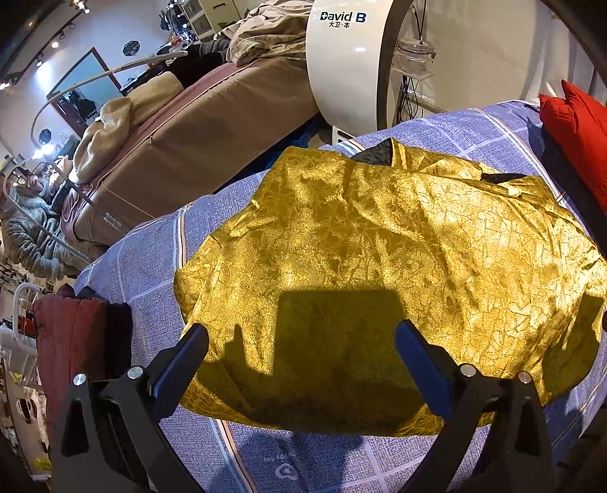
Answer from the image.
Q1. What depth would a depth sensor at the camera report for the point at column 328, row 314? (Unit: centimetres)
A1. That's 15.7 centimeters.

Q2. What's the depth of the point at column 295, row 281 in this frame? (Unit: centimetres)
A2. Estimated at 16.8 centimeters.

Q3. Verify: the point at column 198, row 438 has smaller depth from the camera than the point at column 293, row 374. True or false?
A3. false

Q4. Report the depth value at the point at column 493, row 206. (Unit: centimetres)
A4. It's about 15.1 centimeters away.

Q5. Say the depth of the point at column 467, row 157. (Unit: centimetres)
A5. Roughly 26.7 centimeters from the viewpoint.

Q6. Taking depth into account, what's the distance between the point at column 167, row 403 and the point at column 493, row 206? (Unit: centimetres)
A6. 25.5 centimeters or so.

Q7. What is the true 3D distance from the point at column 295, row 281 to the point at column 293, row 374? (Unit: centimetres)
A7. Straight line: 6.6 centimeters.

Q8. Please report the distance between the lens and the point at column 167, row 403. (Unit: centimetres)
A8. It's 6.2 centimeters away.

